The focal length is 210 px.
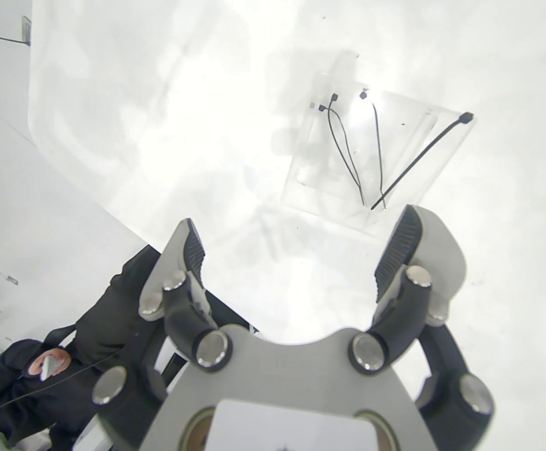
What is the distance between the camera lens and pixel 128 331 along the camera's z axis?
813 millimetres

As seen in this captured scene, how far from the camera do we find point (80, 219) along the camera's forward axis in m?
1.49

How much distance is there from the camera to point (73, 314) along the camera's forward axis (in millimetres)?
2255

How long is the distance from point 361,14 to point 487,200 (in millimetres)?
168

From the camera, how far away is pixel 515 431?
278mm

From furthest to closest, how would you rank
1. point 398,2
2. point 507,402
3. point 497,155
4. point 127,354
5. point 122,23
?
point 507,402, point 122,23, point 497,155, point 398,2, point 127,354

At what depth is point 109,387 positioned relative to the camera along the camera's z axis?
70mm

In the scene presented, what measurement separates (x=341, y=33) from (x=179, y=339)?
191mm

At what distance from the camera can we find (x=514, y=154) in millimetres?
126

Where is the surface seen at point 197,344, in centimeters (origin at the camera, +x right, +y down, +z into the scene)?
(-2.2, 3.5, 6.7)

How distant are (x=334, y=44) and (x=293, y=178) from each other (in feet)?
0.35

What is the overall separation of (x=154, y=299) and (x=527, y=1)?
244mm

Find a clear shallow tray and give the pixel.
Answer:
[438, 128]

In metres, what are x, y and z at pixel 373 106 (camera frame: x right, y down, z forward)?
(0.076, -0.091, 0.139)

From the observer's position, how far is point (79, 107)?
0.724ft

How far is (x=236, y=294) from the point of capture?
1.023ft

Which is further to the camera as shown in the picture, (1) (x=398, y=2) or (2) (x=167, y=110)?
(2) (x=167, y=110)

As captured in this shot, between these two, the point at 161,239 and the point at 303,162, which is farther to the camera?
the point at 161,239
